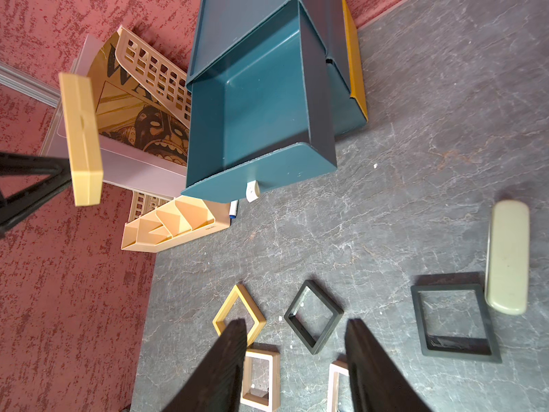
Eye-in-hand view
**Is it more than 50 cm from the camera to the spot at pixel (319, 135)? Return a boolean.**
false

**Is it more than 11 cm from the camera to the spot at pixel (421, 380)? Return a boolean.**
true

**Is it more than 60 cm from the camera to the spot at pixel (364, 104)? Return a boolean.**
false

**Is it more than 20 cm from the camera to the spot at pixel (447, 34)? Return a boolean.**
true

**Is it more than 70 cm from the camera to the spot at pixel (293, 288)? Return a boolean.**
false

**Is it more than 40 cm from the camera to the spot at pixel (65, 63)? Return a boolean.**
true

